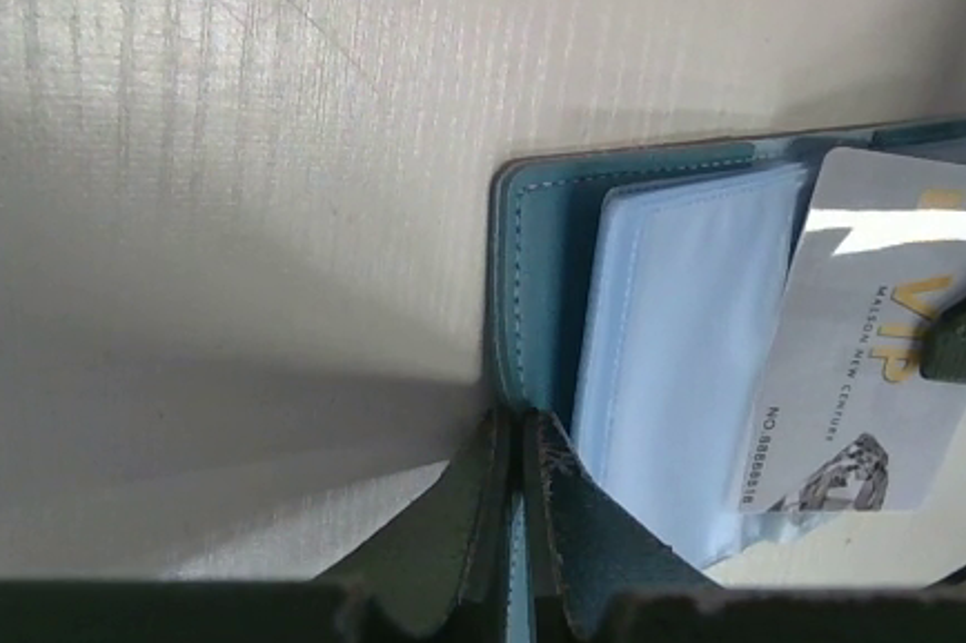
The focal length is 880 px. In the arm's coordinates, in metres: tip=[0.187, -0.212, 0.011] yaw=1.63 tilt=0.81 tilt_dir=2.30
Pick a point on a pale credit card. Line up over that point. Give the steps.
Pale credit card: pixel (904, 236)
Spot straight below the gripper: (504, 418)
Offset right in the image ≈ 0.087 m
Offset up in the image ≈ 0.021 m
Image right, in the arm's axes = (cos(yaw), sin(yaw)) = (cos(1.63), sin(1.63)) = (-0.059, 0.998)
Image up, in the arm's axes = (-sin(yaw), cos(yaw)) = (-0.998, -0.059)
Move = offset right × image right + offset up × image up = 0.087 × (-0.059, 0.998) + 0.021 × (-0.998, -0.059) = (-0.026, 0.086) m
New position = tip + move = (0.187, -0.212) + (-0.026, 0.086) = (0.161, -0.126) m
Length of the move = √((-0.026)² + 0.086²) = 0.090 m
Lined up before moving (within 0.02 m)? 0.090 ≥ 0.02, so no
